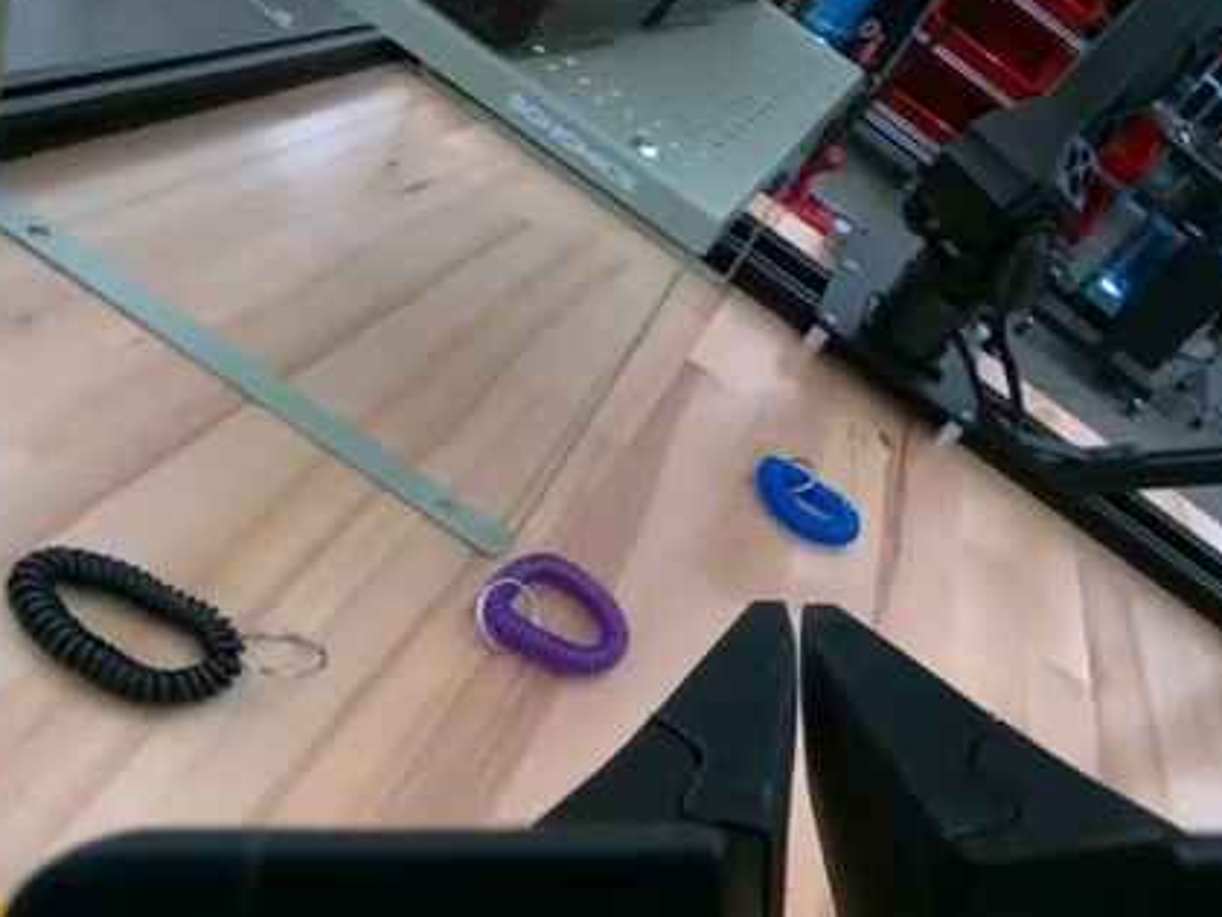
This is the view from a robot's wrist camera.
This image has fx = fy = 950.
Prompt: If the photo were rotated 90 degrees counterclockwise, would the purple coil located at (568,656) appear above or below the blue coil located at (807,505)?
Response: Below

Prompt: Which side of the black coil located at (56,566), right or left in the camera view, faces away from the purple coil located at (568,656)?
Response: Left

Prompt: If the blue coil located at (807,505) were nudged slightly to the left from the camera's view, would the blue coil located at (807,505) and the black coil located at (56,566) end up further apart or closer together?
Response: Closer together

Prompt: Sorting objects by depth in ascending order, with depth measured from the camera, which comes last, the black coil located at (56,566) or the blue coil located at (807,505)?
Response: The blue coil

